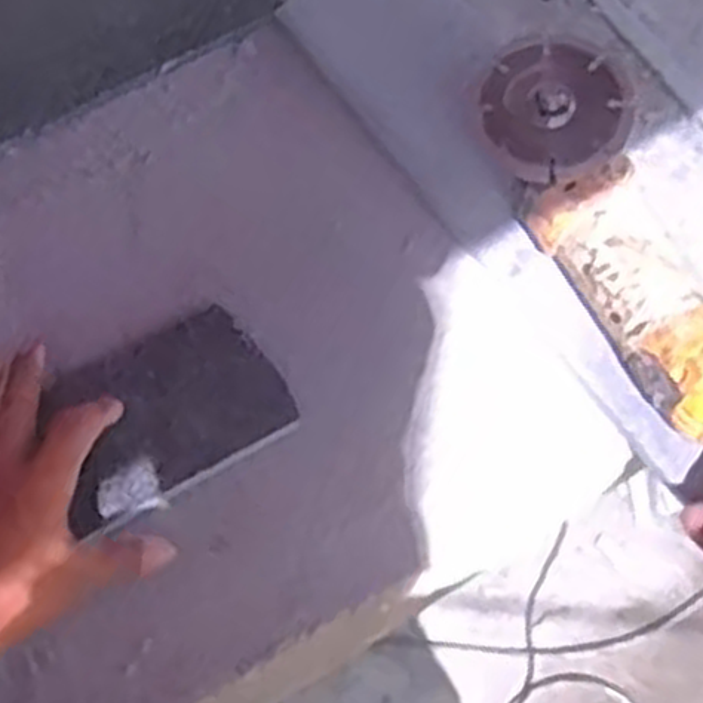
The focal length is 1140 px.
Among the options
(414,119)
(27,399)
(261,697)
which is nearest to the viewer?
(27,399)

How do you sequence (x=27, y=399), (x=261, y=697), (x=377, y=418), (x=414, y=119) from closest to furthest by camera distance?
(x=27, y=399) < (x=377, y=418) < (x=414, y=119) < (x=261, y=697)

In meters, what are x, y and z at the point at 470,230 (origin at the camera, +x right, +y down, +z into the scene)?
(0.082, -0.083, 0.792)

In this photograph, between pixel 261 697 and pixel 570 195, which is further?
pixel 261 697

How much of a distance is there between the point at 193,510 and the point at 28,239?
9.06 inches

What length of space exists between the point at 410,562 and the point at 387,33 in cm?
41.0

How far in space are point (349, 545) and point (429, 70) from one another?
1.213 feet

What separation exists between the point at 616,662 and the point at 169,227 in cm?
90.1

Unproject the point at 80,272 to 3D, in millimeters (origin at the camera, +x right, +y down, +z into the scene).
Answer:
(-187, -55, 785)

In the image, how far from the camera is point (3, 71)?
29.62 inches

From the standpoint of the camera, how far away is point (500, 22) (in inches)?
34.71

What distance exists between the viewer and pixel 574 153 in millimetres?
705

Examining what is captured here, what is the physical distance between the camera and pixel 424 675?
4.608 ft

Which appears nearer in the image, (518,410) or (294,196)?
(294,196)

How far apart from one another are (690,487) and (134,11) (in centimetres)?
48.2

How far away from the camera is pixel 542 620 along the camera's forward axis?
144.0cm

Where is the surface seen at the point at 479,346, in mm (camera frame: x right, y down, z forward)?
(165, -7, 1477)

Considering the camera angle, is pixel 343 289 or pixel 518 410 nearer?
pixel 343 289

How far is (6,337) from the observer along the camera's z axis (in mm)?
764

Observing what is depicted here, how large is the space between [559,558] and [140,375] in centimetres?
87.4

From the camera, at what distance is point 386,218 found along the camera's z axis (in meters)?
0.805

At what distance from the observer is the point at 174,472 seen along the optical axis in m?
0.705

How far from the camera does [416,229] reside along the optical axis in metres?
0.799
